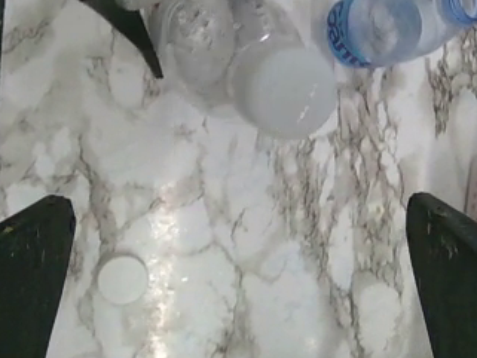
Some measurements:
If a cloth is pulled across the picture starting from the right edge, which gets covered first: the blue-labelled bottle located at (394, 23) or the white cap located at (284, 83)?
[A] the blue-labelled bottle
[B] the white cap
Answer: [A] the blue-labelled bottle
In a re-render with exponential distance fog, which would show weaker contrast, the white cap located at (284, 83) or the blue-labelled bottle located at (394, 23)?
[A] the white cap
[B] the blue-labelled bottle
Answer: [B] the blue-labelled bottle
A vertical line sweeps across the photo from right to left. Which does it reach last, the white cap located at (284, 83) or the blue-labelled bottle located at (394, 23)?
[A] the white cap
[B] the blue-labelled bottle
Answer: [A] the white cap
